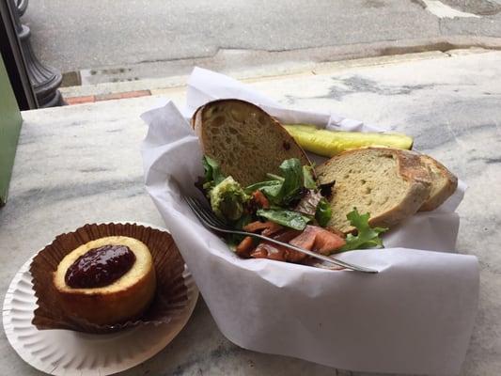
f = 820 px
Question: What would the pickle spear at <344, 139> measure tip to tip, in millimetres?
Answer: 119 mm

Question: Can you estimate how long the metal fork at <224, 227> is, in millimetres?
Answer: 169 mm

